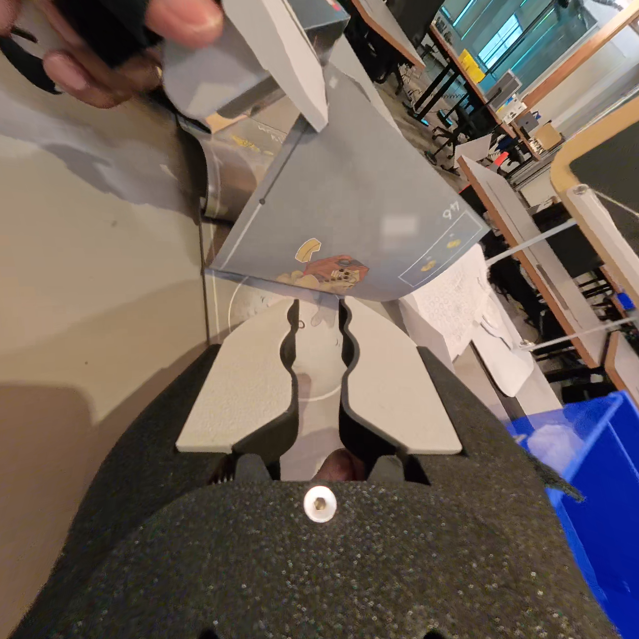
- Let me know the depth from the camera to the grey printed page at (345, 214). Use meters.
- Approx. 0.158 meters.
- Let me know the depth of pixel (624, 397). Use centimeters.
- Approx. 27.3 centimeters.
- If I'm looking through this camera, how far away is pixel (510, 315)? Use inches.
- Approx. 112.4 inches.
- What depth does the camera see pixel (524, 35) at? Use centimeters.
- Approx. 467.2 centimeters.
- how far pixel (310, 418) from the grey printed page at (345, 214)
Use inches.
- Approx. 5.2 inches.
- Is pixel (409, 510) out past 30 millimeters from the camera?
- Yes.
